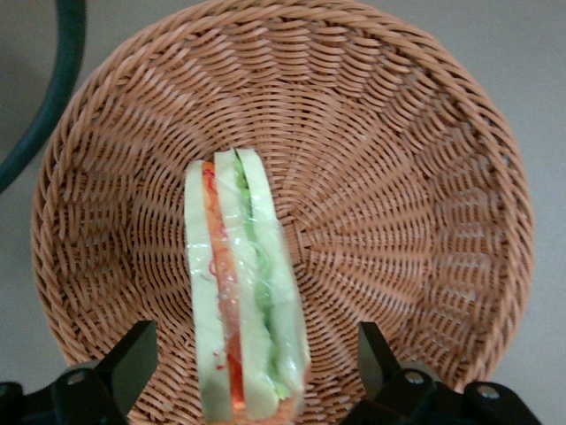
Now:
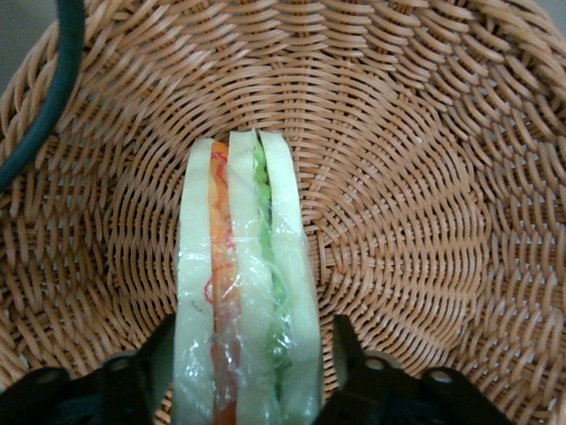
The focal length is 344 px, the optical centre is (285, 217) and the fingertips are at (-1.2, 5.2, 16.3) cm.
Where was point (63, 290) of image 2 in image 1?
[103, 292]
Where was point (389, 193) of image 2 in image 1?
[345, 182]
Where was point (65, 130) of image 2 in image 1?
[91, 169]
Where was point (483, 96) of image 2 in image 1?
[404, 98]
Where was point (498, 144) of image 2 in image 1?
[423, 132]
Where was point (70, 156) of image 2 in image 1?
[96, 188]
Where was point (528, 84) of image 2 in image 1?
[430, 87]
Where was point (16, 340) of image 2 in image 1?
[76, 332]
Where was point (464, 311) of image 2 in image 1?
[422, 269]
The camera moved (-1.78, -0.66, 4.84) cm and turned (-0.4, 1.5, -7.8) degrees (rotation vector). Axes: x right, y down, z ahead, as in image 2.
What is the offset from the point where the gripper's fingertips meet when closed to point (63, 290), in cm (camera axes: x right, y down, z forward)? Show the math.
In image 1: (103, 292)
Lens distortion: small
With the camera's turn undone = (103, 292) rotated by (0.4, -1.5, 7.8) degrees = (83, 264)
Parallax in y = 264 - 290 = -26 px
Pixels from centre = 264 - 217 = 47 px
Depth = (focal length * move down - pixels from centre * move ahead) / parallax = (344 * (-0.66) - 47 * 4.84) / (-26) = (-227.04 - 227.48) / (-26) = -454.52 / (-26) = 17.5 cm
Right of the camera = (x - centre x) * depth / focal length = (63 - 285) * 17.5 / 344 = -11.3 cm
Down from the camera = (y - centre y) * depth / focal length = (290 - 217) * 17.5 / 344 = 3.7 cm
Offset = (right, down, depth) - fingertips = (-11.3, 3.7, 17.5) - (-1.2, 5.2, 16.3) = (-10.1, -1.5, 1.2) cm
Between the fingers? no
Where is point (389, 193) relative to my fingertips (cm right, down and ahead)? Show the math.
In image 1: (345, 182)
Lens distortion: small
With the camera's turn undone = (345, 182) rotated by (0.4, -1.5, 7.8) degrees = (340, 188)
Parallax in x = 340 - 389 = -49 px
Pixels from centre = 340 - 285 = 55 px
Depth = (focal length * move right - pixels from centre * move ahead) / parallax = (344 * (-1.78) - 55 * 4.84) / (-49) = (-612.32 - 266.2) / (-49) = -878.52 / (-49) = 17.9 cm
Right of the camera = (x - centre x) * depth / focal length = (389 - 285) * 17.9 / 344 = 5.4 cm
Down from the camera = (y - centre y) * depth / focal length = (193 - 217) * 17.9 / 344 = -1.2 cm
Offset = (right, down, depth) - fingertips = (5.4, -1.2, 17.9) - (-1.2, 5.2, 16.3) = (6.6, -6.4, 1.6) cm
Between the fingers? no
